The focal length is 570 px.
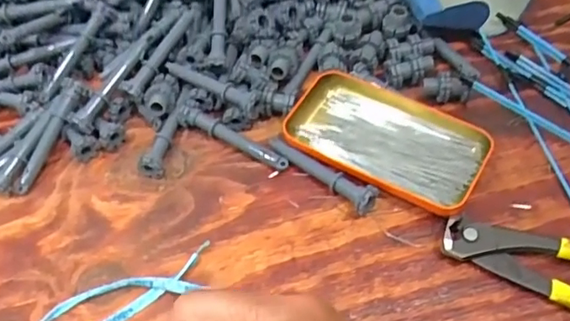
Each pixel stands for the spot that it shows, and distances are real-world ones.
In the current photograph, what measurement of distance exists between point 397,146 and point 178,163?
17.0cm

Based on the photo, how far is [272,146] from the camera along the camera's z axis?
441mm

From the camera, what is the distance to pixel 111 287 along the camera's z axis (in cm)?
38.7

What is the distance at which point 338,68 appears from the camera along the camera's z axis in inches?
18.37

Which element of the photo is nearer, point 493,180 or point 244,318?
point 244,318

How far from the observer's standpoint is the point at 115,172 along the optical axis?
448 millimetres

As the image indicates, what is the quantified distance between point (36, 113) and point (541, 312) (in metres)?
0.404

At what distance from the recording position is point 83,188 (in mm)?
440

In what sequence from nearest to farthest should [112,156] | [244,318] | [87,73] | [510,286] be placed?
1. [244,318]
2. [510,286]
3. [112,156]
4. [87,73]

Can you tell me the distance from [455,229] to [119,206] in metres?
0.243

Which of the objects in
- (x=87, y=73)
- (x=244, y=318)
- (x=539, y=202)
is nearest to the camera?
(x=244, y=318)

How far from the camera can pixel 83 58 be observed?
498 millimetres

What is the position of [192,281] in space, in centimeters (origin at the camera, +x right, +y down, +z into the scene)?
(-6.3, 8.2, 38.8)

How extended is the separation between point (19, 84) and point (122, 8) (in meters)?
0.111

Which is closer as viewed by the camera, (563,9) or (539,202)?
(539,202)

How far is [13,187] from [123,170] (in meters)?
0.084

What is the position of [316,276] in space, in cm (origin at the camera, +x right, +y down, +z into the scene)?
(2.1, 7.9, 38.5)

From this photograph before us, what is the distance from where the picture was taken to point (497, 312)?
1.192 ft

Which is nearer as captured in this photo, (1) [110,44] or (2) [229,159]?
(2) [229,159]

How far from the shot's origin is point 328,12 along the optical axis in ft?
1.670

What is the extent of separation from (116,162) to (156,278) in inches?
4.42

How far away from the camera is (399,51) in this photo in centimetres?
47.5

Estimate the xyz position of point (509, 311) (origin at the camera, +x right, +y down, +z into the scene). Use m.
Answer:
(0.142, 0.096, 0.362)
